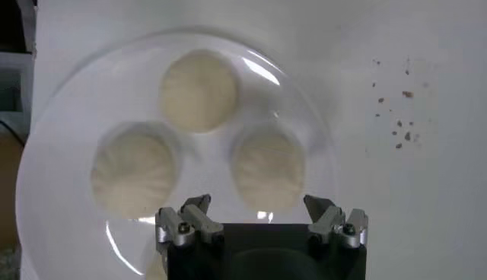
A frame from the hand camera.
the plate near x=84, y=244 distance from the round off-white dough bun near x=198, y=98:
0.193 m
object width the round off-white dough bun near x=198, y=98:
0.087 m
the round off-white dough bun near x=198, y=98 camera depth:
0.276 m
